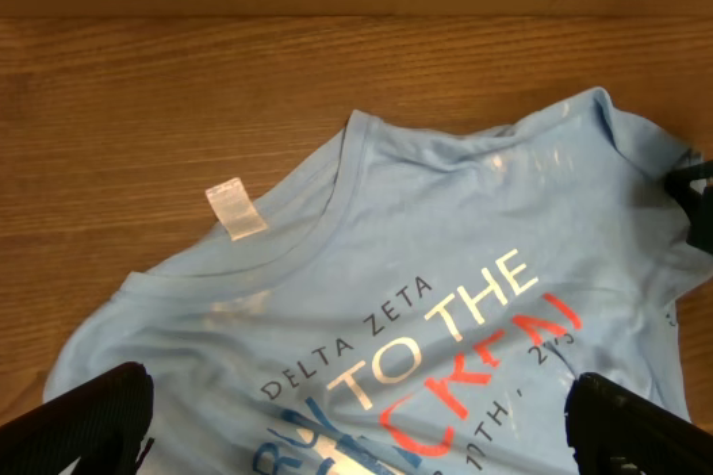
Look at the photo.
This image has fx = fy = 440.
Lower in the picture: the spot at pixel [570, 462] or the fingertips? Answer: The spot at pixel [570, 462] is lower in the picture.
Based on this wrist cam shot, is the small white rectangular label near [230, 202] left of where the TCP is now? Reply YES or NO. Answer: YES
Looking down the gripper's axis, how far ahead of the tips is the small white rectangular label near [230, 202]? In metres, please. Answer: Something like 0.230 m.
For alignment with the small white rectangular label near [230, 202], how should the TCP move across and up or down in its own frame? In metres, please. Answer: Move the gripper 0.097 m to the left and 0.050 m down.
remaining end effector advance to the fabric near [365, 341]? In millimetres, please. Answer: 181 mm.
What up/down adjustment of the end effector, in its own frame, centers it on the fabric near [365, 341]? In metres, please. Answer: In the end effector's frame, the vertical correction needed to align with the fabric near [365, 341] is 0.139 m down.
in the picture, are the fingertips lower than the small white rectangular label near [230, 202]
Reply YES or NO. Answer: YES.
